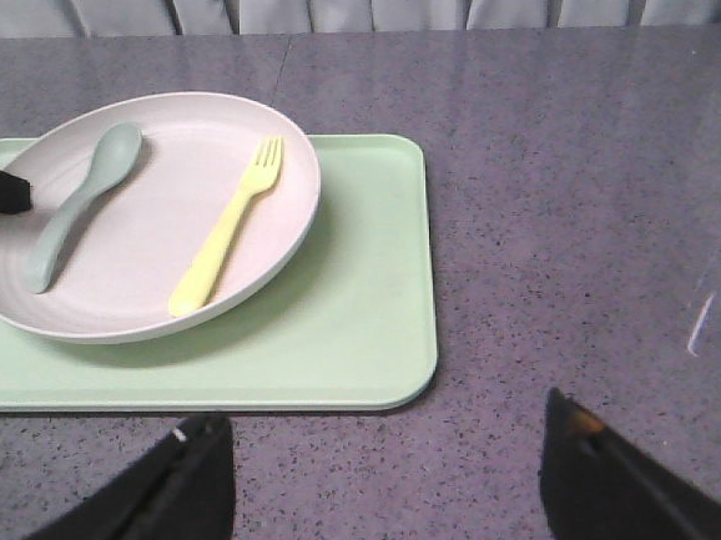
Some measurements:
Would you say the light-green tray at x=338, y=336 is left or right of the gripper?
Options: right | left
left
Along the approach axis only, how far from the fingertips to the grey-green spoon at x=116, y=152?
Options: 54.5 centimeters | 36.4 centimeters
36.4 centimeters
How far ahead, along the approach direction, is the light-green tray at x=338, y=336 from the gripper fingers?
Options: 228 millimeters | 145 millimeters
228 millimeters
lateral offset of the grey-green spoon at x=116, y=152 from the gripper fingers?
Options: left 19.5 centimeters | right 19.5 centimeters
left 19.5 centimeters
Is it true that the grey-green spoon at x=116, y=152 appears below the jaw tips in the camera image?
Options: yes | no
no
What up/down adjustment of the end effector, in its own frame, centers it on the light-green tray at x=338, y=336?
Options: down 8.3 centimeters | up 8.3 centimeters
down 8.3 centimeters
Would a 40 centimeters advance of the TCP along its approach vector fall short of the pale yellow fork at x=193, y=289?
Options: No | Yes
No
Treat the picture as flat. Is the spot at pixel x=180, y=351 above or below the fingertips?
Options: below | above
above
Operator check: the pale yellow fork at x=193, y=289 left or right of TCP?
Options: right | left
left
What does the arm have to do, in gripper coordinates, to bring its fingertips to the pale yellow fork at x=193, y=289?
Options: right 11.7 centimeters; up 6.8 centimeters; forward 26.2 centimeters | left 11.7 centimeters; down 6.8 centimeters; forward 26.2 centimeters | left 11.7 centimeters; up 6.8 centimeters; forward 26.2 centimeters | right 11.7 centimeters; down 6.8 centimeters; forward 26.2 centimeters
left 11.7 centimeters; down 6.8 centimeters; forward 26.2 centimeters
